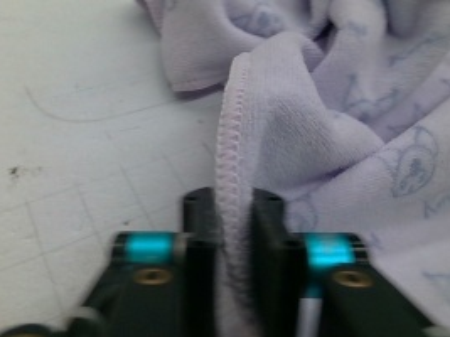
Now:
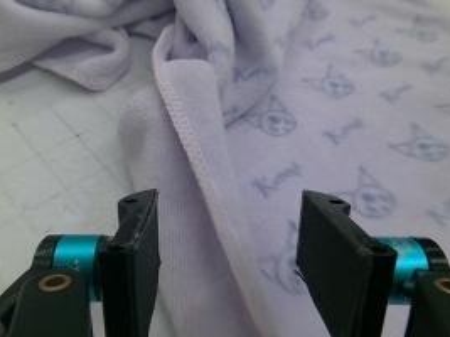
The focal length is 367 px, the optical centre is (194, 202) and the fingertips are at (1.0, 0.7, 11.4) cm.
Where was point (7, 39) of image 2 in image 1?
[216, 59]
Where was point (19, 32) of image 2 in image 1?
[230, 54]
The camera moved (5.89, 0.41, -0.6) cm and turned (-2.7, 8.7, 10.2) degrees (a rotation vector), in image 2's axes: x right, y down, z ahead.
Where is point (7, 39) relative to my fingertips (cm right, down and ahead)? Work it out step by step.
Same point in image 1: (216, 59)
Lens distortion: small
Without the rotation = (216, 59) rotated by (2.7, -8.7, -10.2) degrees = (132, 41)
Parallax in x = 132 − 7 = 125 px
Pixels from centre = 132 − 194 = -62 px
Depth = (focal length × move right − pixels from centre × move ahead) / parallax = (367 × 5.89 − (-62) × (-0.6)) / 125 = (2161.63 − 37.2) / 125 = 2124.43 / 125 = 17.0 cm
Right of the camera = (x − centre x) × depth / focal length = (7 − 194) × 17.0 / 367 = -8.7 cm
Down from the camera = (y − centre y) × depth / focal length = (39 − 202) × 17.0 / 367 = -7.6 cm
From the fingertips = (right, down, depth) − fingertips = (-8.7, -7.6, 17.0) − (1.0, 0.7, 11.4) = (-9.7, -8.3, 5.6) cm
If I closed now, would that point be between the fingertips? no
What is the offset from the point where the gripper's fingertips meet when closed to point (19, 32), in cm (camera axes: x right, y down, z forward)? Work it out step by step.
Same point in image 1: (230, 54)
Lens distortion: small
Without the rotation = (230, 54) rotated by (2.7, -8.7, -10.2) degrees = (146, 34)
Parallax in x = 146 − 19 = 127 px
Pixels from centre = 146 − 194 = -48 px
Depth = (focal length × move right − pixels from centre × move ahead) / parallax = (367 × 5.89 − (-48) × (-0.6)) / 127 = (2161.63 − 28.8) / 127 = 2132.83 / 127 = 16.8 cm
Right of the camera = (x − centre x) × depth / focal length = (19 − 194) × 16.8 / 367 = -8.0 cm
Down from the camera = (y − centre y) × depth / focal length = (32 − 202) × 16.8 / 367 = -7.8 cm
From the fingertips = (right, down, depth) − fingertips = (-8.0, -7.8, 16.8) − (1.0, 0.7, 11.4) = (-9.0, -8.5, 5.4) cm
If I closed now, would that point be between the fingertips? no
